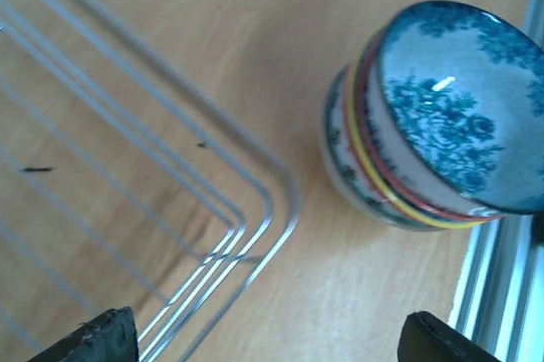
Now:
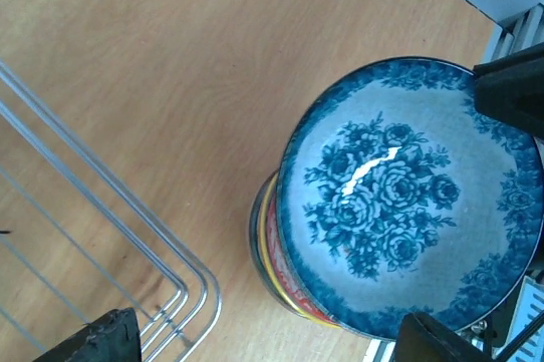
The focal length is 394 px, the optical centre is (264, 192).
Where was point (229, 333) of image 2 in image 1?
[304, 269]
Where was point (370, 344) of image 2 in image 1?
[461, 276]
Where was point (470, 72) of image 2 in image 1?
moved
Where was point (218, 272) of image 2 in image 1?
[283, 202]
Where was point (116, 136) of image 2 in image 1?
[157, 64]
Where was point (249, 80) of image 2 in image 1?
[292, 1]
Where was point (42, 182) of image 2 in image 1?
[82, 114]
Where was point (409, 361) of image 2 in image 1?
on the gripper
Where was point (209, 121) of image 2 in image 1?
[254, 44]
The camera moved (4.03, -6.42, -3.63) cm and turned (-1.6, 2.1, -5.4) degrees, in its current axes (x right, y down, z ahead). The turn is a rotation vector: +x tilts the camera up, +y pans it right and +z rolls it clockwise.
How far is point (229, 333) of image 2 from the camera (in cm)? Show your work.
Match in image 1: (304, 269)
Lens distortion: small
Corrected for the turn = (304, 269) rotated by (1.6, -2.1, 5.4) degrees = (282, 260)
Disparity in y = 260 - 333 = -73 px
Pixels from centre = 260 - 192 = 68 px
Depth = (focal length * move down - pixels from centre * move ahead) / disparity = (394 * (-6.42) - 68 * (-3.63)) / (-73) = (-2529.48 - (-246.84)) / (-73) = -2282.64 / (-73) = 31.3 cm
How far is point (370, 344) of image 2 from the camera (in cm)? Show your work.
Match in image 1: (461, 276)
Lens distortion: small
Corrected for the turn = (461, 276) rotated by (1.6, -2.1, 5.4) degrees = (434, 280)
Disparity in x = 434 - 370 = 64 px
Pixels from centre = 434 - 264 = 170 px
Depth = (focal length * move right - pixels from centre * move ahead) / disparity = (394 * 4.03 - 170 * (-3.63)) / 64 = (1587.82 - (-617.1)) / 64 = 2204.92 / 64 = 34.5 cm
